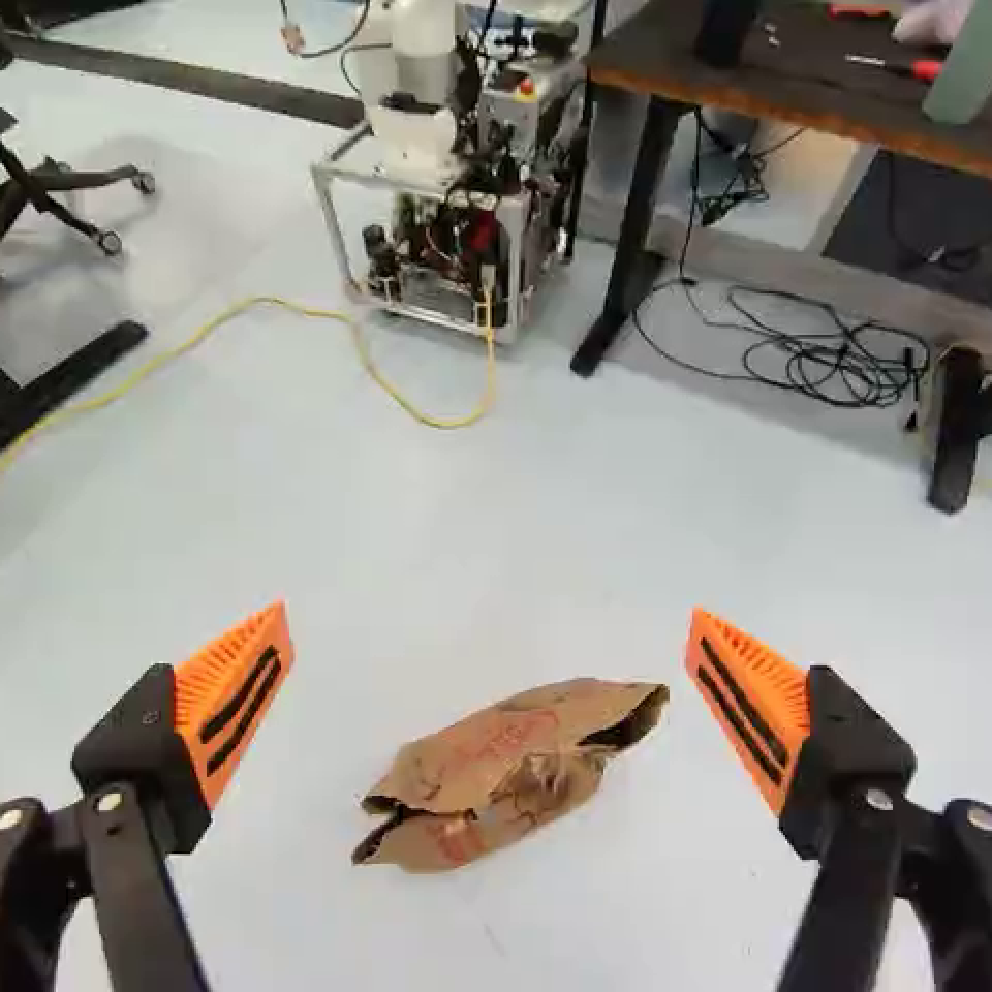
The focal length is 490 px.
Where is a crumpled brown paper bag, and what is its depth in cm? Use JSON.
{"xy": [513, 769], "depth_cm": 54.1}
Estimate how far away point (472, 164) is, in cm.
103.3
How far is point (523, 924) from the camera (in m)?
0.702
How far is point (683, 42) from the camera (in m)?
0.832
